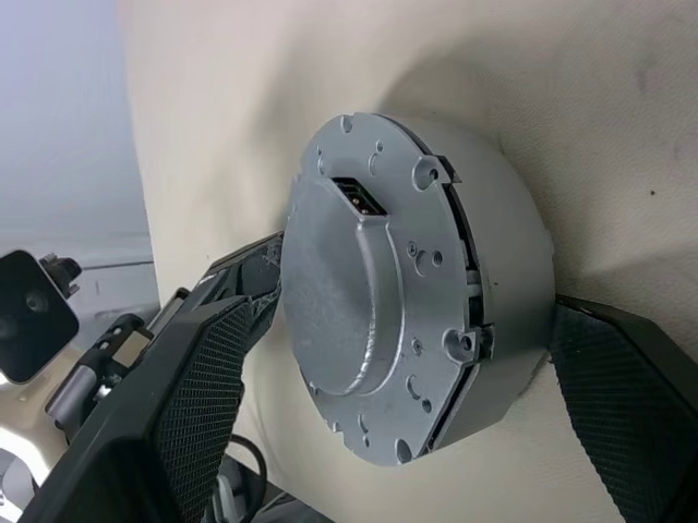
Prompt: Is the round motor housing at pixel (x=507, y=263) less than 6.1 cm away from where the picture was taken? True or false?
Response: false

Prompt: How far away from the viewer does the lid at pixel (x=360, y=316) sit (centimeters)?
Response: 9.6

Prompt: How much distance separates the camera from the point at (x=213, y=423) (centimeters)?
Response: 7.5

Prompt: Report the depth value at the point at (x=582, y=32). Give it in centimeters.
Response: 8.7

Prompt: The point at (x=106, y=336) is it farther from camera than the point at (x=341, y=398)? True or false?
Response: true

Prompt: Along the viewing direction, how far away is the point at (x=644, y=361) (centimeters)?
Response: 6.6

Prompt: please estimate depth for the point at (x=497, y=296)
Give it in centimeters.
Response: 8.1

